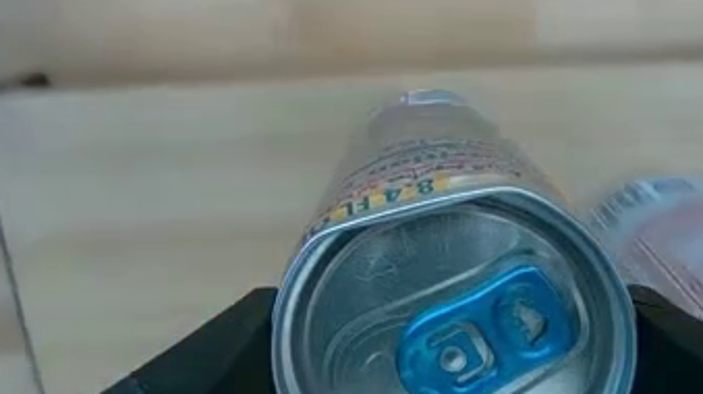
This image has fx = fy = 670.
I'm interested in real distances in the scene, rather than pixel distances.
Next, the distance between pixel 106,162 and pixel 558,332. Tell me briefly.

The distance of pixel 106,162 from pixel 558,332 is about 22.2 centimetres.

Next, the distance between pixel 258,349 and the silver-and-blue drink can at 451,339. Use a full sentence.

The distance of pixel 258,349 from the silver-and-blue drink can at 451,339 is about 2.7 centimetres.

Next, the distance between pixel 336,32 and pixel 664,210. Tell me briefly.

The distance of pixel 336,32 from pixel 664,210 is about 15.5 centimetres.

Next, the distance between pixel 467,191 and pixel 660,158. Tell me briefly.

The distance of pixel 467,191 from pixel 660,158 is about 19.8 centimetres.

At what distance from the camera does the silver-and-blue drink can at 451,339 appear? Use a full sentence.

Looking through the camera, the silver-and-blue drink can at 451,339 is about 9.4 centimetres away.

depth of pixel 664,210
Tell me briefly.

Looking through the camera, pixel 664,210 is about 21.9 centimetres away.

distance camera pixel 467,191
Use a full sentence.

In this image, the depth of pixel 467,191 is roughly 9.1 centimetres.

